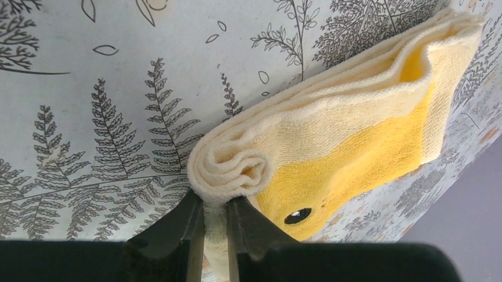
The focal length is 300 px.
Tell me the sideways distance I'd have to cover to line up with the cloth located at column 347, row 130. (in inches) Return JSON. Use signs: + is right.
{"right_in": 2.7}
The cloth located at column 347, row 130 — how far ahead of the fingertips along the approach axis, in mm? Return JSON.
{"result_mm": 25}
